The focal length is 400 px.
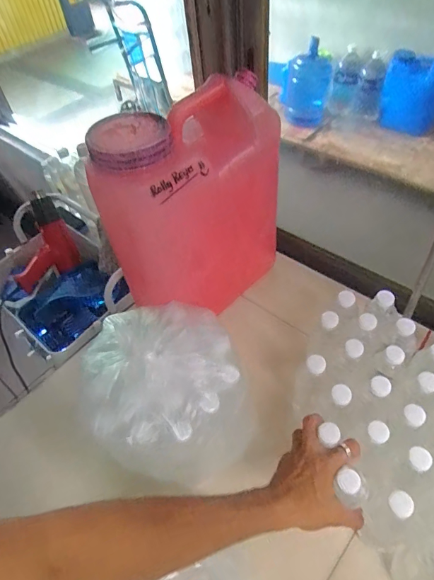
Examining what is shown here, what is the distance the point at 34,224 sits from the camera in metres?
1.17

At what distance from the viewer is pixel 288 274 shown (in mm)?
896

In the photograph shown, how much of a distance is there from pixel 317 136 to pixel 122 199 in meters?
2.27

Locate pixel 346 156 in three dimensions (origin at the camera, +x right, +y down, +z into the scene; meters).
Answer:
(0.801, -0.820, 2.497)

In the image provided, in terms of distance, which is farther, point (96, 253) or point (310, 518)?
point (96, 253)

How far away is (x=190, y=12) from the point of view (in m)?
0.68

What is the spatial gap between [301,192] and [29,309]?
4.644ft

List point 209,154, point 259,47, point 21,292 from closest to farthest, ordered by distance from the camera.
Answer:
1. point 209,154
2. point 259,47
3. point 21,292

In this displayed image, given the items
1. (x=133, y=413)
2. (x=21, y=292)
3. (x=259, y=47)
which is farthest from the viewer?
(x=21, y=292)

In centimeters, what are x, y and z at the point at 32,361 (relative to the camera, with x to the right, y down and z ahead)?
(-56.6, 22.0, 122.9)

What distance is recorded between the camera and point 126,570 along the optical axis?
348 mm

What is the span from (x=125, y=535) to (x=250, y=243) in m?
0.54

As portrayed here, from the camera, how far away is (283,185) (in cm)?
200.1

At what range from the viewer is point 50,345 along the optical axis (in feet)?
3.40

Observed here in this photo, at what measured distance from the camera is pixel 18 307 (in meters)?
1.05

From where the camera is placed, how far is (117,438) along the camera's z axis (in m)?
0.53

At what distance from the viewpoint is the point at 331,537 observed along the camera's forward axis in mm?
572

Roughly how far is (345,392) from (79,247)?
0.83 metres

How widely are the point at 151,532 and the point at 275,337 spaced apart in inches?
19.32

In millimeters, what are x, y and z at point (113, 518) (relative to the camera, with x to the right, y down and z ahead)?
(-90, 198, 346)

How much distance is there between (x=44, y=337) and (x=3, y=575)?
80.0cm

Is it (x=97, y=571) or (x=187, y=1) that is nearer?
(x=97, y=571)
